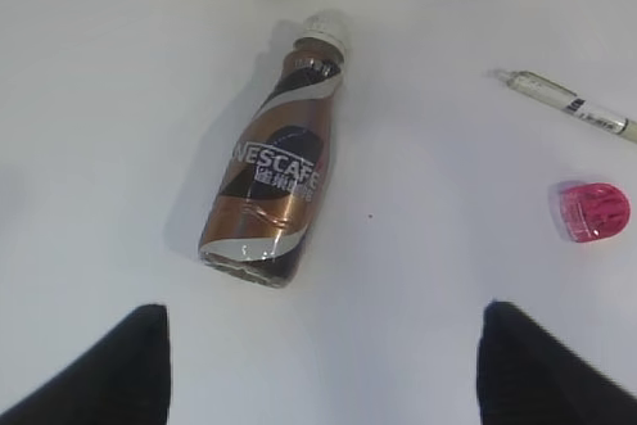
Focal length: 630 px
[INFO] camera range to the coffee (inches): 14
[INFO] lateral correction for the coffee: left
